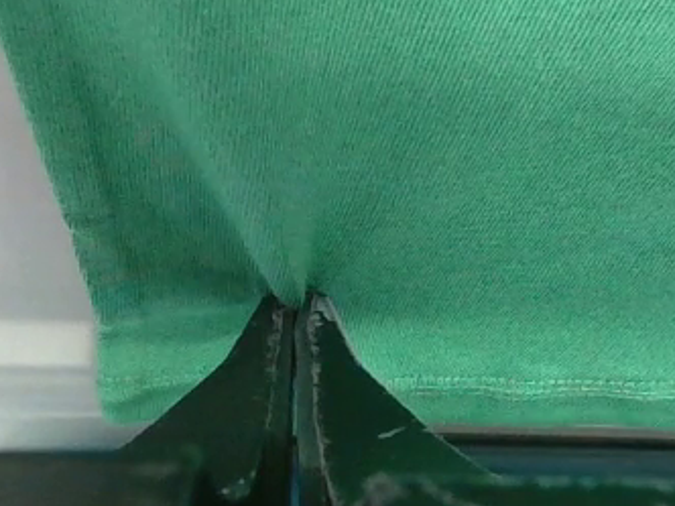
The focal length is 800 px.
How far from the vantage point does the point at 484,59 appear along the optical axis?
3.93 inches

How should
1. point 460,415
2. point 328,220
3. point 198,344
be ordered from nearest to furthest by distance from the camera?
point 328,220
point 198,344
point 460,415

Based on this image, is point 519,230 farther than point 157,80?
Yes

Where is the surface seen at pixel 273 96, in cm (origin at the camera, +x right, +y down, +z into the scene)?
(-0.9, -2.1, 10.5)

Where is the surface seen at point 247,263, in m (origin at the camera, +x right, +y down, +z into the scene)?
(-0.016, 0.002, 0.139)

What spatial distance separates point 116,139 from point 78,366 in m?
0.07

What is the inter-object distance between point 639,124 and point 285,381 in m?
0.06

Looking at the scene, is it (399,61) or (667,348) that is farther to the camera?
(667,348)

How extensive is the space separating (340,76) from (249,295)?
2.23 inches

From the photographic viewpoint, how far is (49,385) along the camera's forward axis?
0.579ft

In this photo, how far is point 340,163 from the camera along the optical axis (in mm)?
116

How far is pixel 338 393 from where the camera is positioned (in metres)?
0.10

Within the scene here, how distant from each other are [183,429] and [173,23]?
1.89 inches

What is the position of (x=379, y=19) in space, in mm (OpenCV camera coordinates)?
(5, -28, 94)

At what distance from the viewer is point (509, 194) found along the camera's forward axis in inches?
4.78

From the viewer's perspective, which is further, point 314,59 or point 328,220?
point 328,220

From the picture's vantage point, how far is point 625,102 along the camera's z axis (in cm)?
10.5

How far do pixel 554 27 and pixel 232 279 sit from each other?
7.3 cm

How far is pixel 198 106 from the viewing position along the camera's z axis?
0.11 metres

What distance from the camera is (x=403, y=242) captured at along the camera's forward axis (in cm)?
13.2

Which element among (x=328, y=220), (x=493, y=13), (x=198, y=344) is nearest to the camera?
(x=493, y=13)

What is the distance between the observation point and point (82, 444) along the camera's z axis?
20.5 cm
